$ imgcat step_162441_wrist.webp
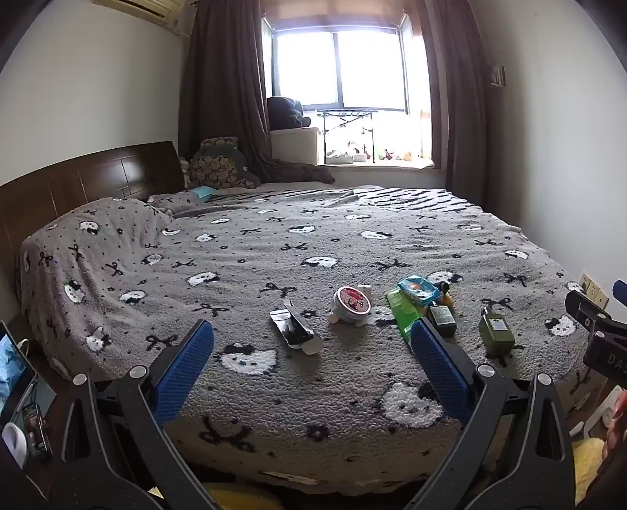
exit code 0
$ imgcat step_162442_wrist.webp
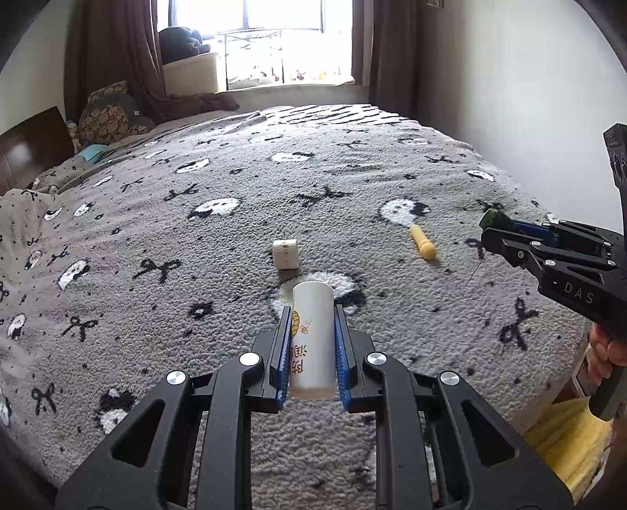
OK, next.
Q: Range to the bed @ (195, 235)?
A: Around 0.333 m
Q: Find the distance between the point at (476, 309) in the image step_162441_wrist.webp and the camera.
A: Around 0.391 m
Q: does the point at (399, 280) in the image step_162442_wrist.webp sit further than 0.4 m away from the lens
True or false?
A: False
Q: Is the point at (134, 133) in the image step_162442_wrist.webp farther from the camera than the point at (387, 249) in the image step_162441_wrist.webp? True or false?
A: True
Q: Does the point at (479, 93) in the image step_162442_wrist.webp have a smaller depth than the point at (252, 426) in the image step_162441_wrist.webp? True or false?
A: False
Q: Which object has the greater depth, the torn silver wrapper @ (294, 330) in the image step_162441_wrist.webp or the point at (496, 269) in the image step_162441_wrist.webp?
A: The point at (496, 269) in the image step_162441_wrist.webp
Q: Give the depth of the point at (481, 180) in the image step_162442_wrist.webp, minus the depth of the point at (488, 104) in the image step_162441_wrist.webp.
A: -0.808 m
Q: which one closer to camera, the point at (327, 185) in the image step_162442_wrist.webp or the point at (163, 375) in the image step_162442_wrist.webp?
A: The point at (163, 375) in the image step_162442_wrist.webp
